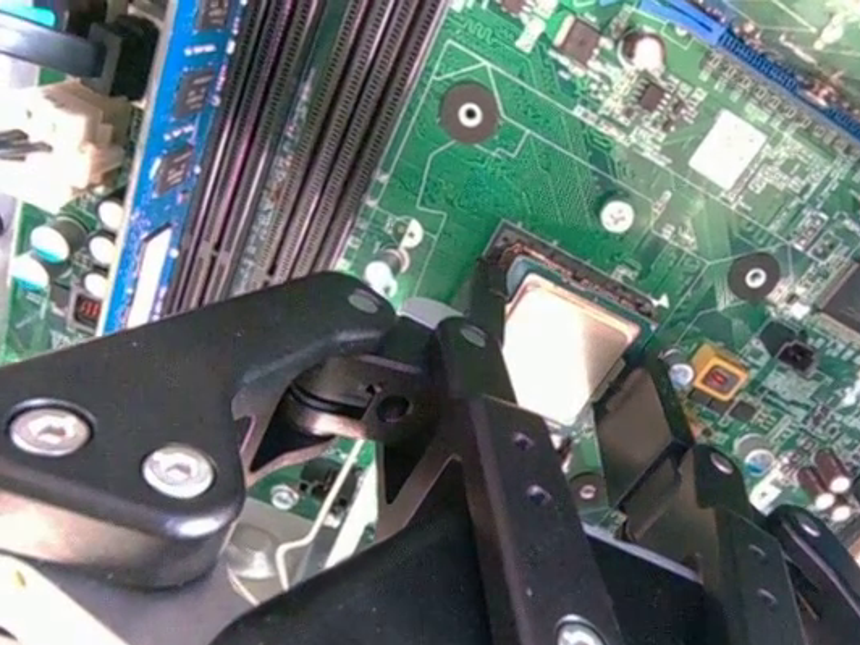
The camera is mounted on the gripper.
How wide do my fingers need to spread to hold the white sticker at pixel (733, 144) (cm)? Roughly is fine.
1
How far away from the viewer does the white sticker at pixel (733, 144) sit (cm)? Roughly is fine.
14
